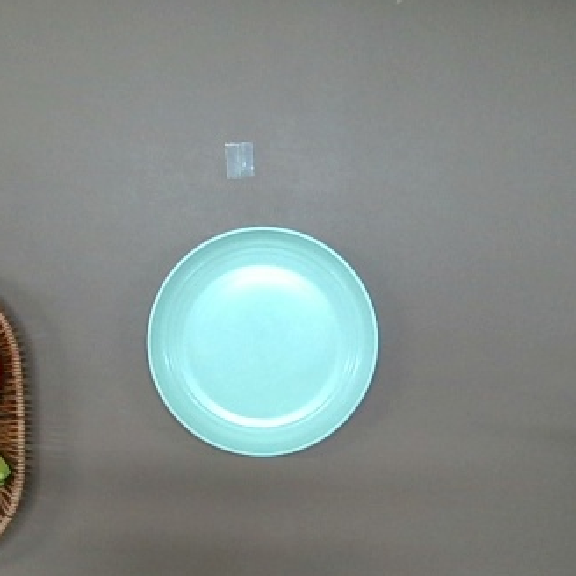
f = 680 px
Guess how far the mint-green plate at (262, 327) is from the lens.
About 604mm.

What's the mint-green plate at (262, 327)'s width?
Maybe 197mm.

